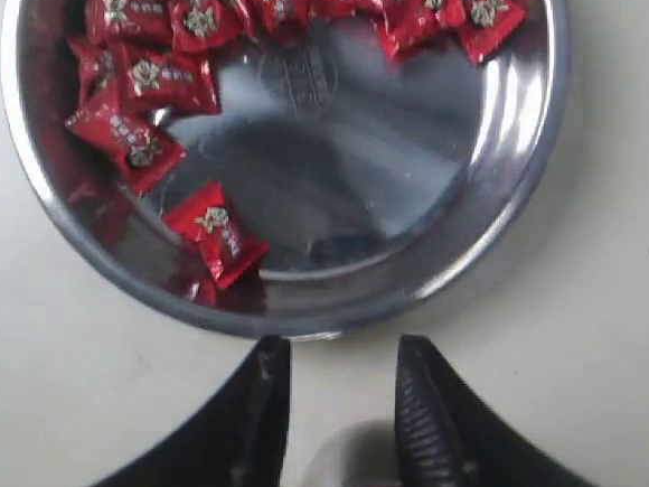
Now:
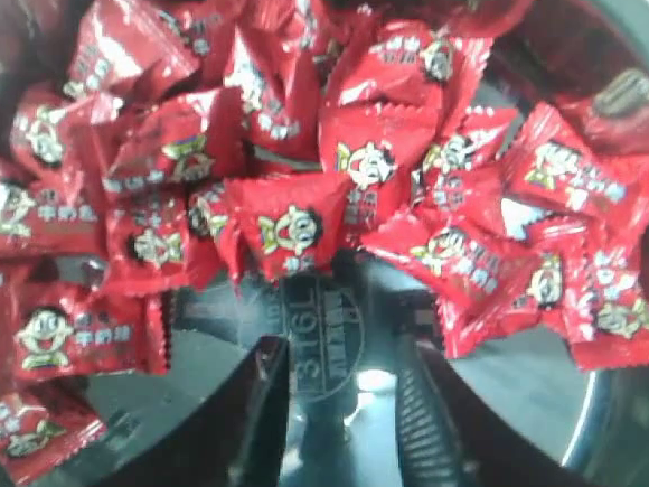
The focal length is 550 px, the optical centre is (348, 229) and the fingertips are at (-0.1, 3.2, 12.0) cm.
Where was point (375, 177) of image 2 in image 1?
out of view
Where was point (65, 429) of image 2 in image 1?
[162, 149]
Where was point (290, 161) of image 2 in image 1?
out of view
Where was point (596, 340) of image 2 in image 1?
[475, 32]
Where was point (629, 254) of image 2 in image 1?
out of view
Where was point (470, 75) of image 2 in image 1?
out of view
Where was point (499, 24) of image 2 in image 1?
out of view
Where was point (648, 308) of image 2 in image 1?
out of view
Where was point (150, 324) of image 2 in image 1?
[203, 76]
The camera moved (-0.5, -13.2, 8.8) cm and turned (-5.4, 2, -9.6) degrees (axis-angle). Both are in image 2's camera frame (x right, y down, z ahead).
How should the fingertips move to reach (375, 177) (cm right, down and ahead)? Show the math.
In image 1: out of view, so can't triangulate
Depth: about 14.7 cm
Right of the camera = (x - centre x) * depth / focal length = (375 - 348) * 14.7 / 550 = 0.7 cm
Down from the camera = (y - centre y) * depth / focal length = (177 - 229) * 14.7 / 550 = -1.4 cm
Offset = (right, down, depth) - fingertips = (0.7, -1.4, 14.7) - (-0.1, 3.2, 12.0) = (0.8, -4.6, 2.7) cm
Between the fingers? no
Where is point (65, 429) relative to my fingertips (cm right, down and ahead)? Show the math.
In image 1: (162, 149)
Lens distortion: small
With the camera's turn undone = (162, 149) rotated by (5.4, -2, 9.6) degrees = (157, 61)
Shift in y = 61 - 429 = -368 px
Pixels from centre = 61 - 229 = -168 px
Depth = (focal length * move down - pixels from centre * move ahead) / shift = (550 * (-13.2) - (-168) * 8.8) / (-368) = (-7260 - (-1478.4)) / (-368) = -5781.6 / (-368) = 15.7 cm
Right of the camera = (x - centre x) * depth / focal length = (65 - 348) * 15.7 / 550 = -8.1 cm
Down from the camera = (y - centre y) * depth / focal length = (429 - 229) * 15.7 / 550 = 5.7 cm
Offset = (right, down, depth) - fingertips = (-8.1, 5.7, 15.7) - (-0.1, 3.2, 12.0) = (-8.0, 2.5, 3.7) cm
Between the fingers? no
